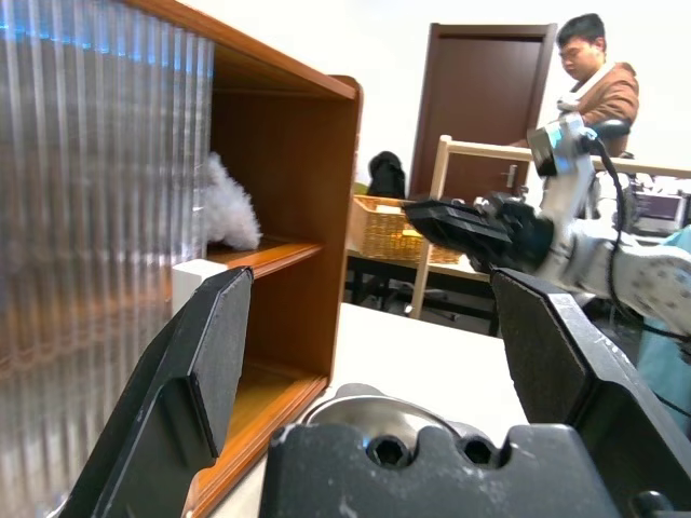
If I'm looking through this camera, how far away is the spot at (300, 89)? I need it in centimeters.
37.5 centimeters
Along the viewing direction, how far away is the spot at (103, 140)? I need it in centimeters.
18.1 centimeters
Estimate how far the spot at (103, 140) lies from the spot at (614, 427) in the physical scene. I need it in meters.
0.201 meters
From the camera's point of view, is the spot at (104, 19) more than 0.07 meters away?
yes
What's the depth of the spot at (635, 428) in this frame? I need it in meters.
0.065 meters
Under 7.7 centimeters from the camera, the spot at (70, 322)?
no
